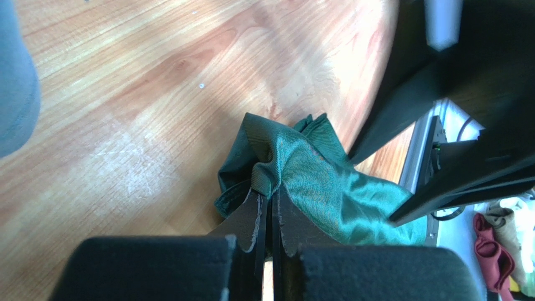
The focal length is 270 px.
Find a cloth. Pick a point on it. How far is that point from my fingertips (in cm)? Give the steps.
Where the fingertips would meet: at (269, 187), depth ~ 14.9 cm
Cloth: at (495, 259), depth ~ 60.2 cm
Ahead = object depth - fingertip depth = 60.2 - 14.9 = 45.3 cm
Right of the fingertips ~ 50.3 cm
Down from the fingertips ~ 22.1 cm
Straight-line distance = sqrt(ahead**2 + right**2 + down**2) = sqrt(45.3**2 + 50.3**2 + 22.1**2) = 71.2 cm
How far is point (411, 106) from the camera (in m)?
0.17
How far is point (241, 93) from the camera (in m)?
0.18
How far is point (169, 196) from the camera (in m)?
0.14
